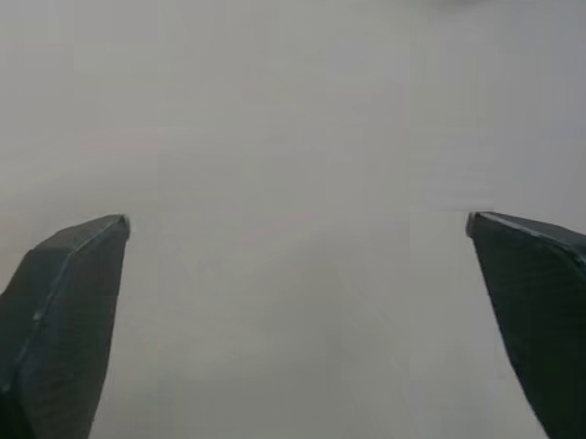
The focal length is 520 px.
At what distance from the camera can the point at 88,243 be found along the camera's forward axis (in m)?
0.077

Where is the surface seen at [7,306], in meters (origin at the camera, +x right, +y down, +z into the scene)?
(-0.035, 0.011, 0.061)

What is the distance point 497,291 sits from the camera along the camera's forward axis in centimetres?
9.4

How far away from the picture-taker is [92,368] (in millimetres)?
74

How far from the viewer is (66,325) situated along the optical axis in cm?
6.6

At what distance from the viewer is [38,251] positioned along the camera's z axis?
0.231ft

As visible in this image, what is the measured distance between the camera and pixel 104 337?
0.081 meters

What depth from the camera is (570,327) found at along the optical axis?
75 mm

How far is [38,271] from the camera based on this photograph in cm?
6.7

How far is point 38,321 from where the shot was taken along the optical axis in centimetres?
6.0
